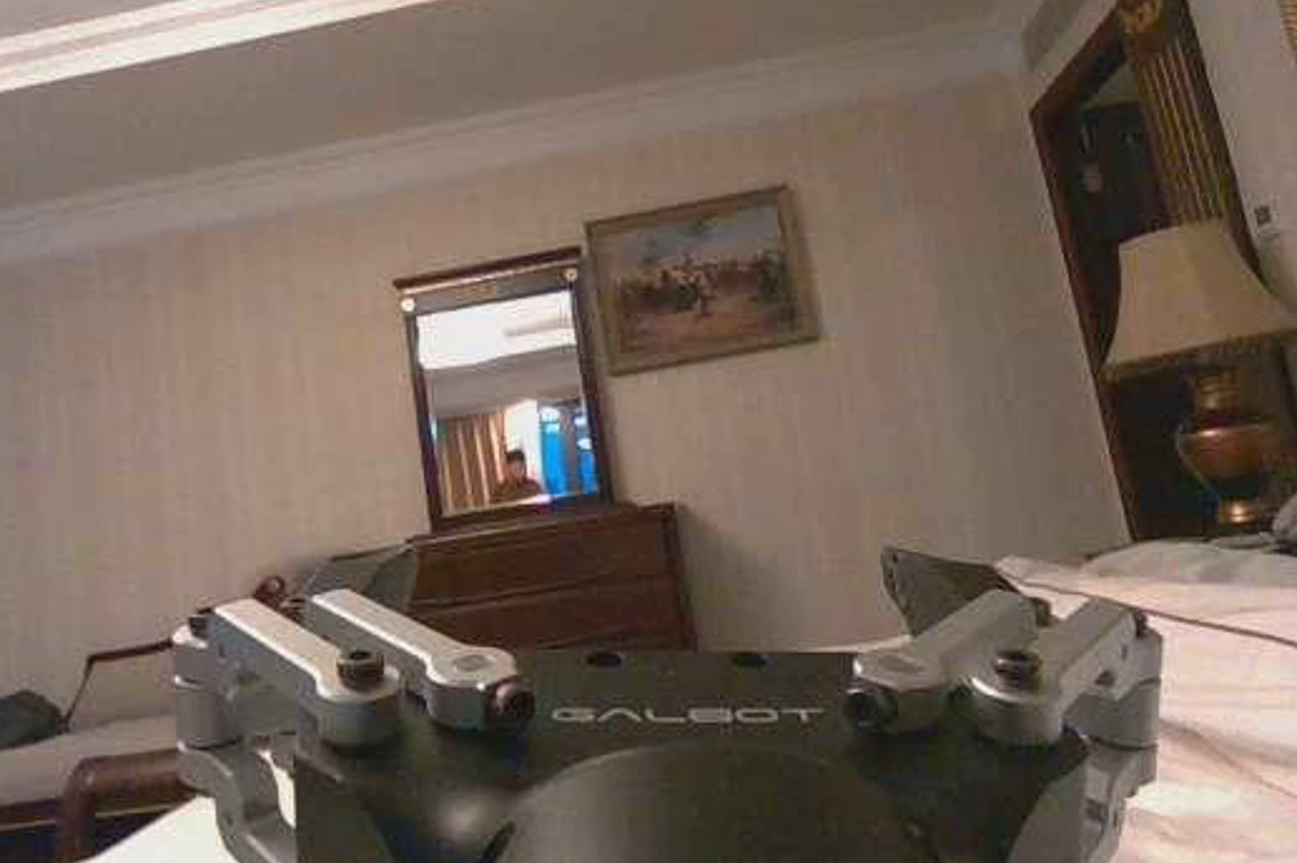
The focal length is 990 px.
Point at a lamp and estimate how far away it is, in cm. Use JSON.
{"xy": [1195, 309], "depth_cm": 208.0}
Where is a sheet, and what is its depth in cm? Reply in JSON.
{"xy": [1278, 821], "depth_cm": 65.8}
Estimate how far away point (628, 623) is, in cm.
293.9
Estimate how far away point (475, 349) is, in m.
3.57
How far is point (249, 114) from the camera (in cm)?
336.0
